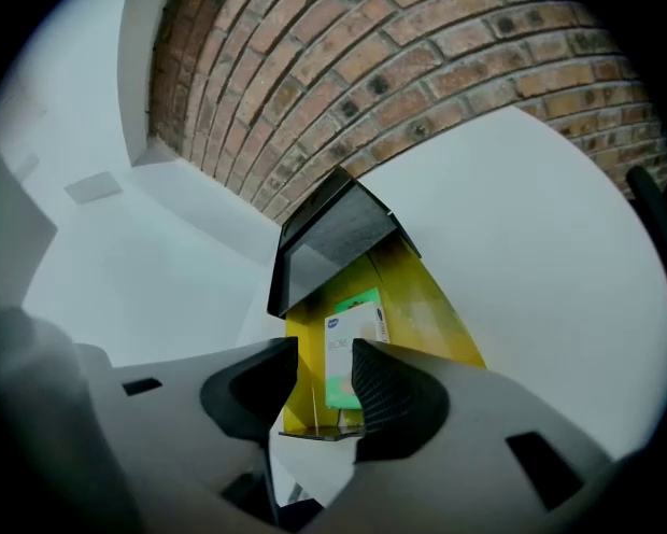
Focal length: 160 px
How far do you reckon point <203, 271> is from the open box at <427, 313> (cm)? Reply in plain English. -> The distance is about 62.5 cm.
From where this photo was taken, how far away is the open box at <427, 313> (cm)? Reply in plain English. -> The camera is 14.3 cm from the open box at <427, 313>.
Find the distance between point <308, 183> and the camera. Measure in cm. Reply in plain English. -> Point <308, 183> sits about 45.7 cm away.
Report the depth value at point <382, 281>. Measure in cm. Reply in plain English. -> About 19.8 cm.
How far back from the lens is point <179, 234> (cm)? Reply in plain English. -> It's 41.9 cm away.
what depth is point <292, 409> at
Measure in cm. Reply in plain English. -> Approximately 14.6 cm.
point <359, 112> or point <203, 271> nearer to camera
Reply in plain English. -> That's point <359, 112>.
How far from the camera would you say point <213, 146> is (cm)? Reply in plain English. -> Approximately 37.1 cm.
